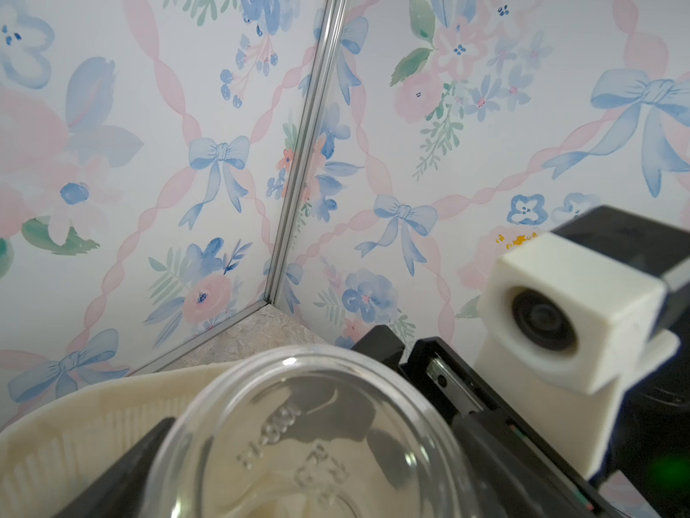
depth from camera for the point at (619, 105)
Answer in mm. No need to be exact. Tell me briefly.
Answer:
Depth: 491 millimeters.
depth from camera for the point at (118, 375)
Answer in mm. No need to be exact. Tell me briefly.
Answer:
Depth: 495 millimeters.
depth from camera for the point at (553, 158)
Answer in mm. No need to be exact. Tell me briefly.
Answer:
Depth: 538 millimeters.
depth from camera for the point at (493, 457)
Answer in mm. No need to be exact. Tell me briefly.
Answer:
Depth: 75 millimeters.
